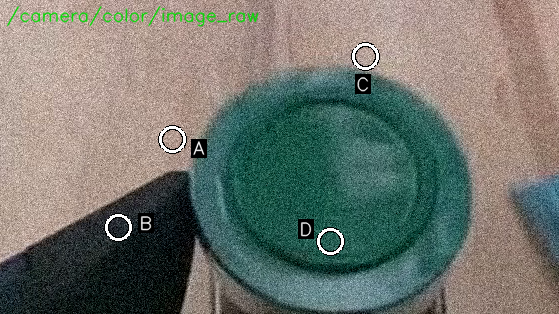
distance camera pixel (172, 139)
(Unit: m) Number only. 0.248
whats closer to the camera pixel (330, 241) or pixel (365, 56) pixel (330, 241)
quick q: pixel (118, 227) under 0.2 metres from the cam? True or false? True.
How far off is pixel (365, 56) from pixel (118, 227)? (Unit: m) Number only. 0.200
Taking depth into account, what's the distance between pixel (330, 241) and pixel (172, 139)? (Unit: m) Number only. 0.159
